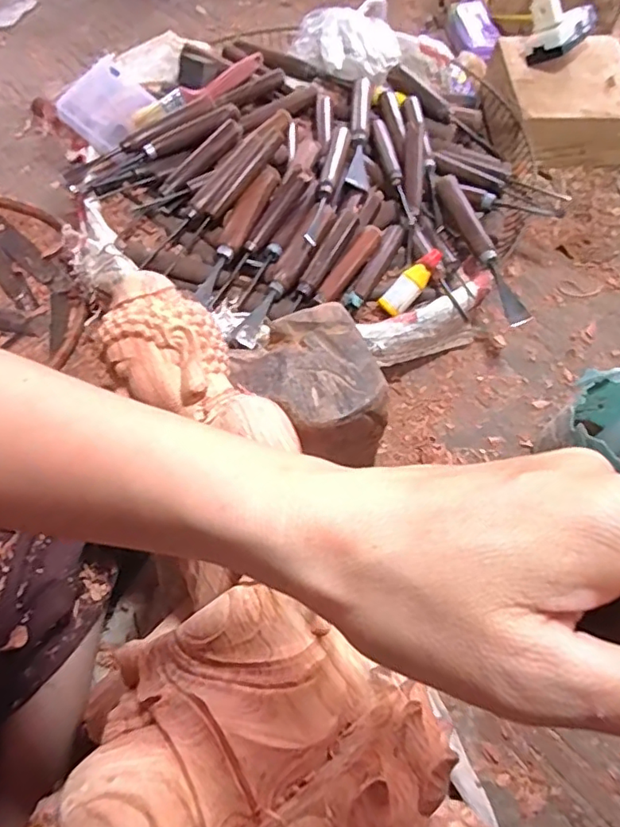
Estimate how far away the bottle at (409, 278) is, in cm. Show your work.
Edge pixels: (439, 251), (385, 312)
Actual size ≈ 7.7 cm
Size in the image = √((439 - 385)² + (312 - 251)²) = 81 px
Focal length ≈ 560 px
Distance from the camera = focal length · actual size / size in the image = 560 · 7.7 / 81 = 53.2 cm
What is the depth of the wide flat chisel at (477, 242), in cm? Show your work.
Edge pixels: (439, 177), (523, 324)
Actual size ≈ 16.5 cm
Size in the image = √((523 - 439)² + (324 - 177)²) = 169 px
Distance from the camera = focal length · actual size / size in the image = 560 · 16.5 / 169 = 54.7 cm
